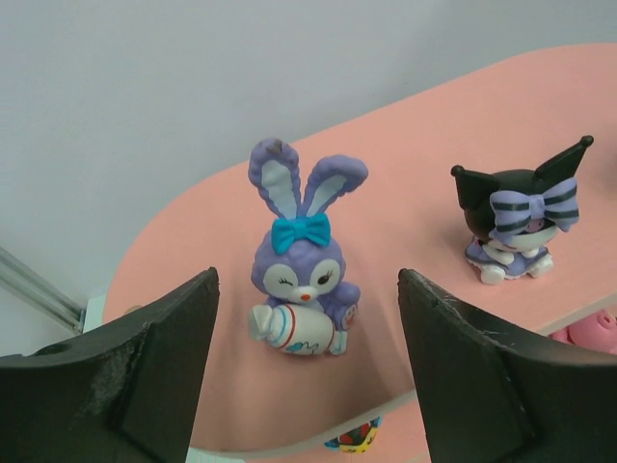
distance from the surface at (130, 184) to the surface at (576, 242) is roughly 52.8 centimetres
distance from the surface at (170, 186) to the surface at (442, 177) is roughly 44.1 centimetres
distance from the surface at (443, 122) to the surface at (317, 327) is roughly 17.2 centimetres
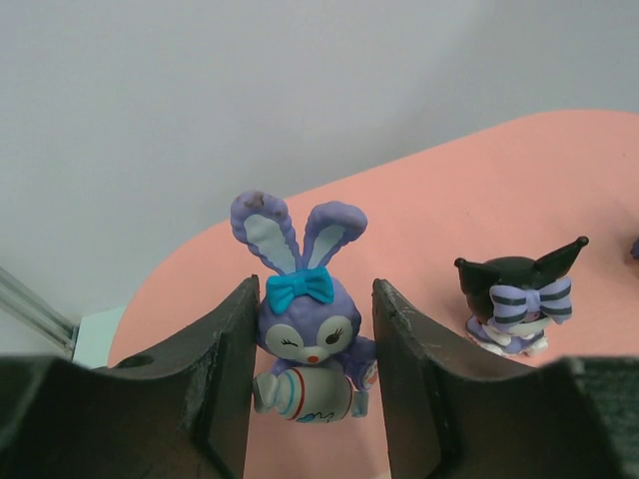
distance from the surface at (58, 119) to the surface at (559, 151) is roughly 49.3 centimetres
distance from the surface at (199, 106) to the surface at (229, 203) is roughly 15.5 centimetres
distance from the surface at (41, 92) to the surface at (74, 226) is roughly 19.4 centimetres
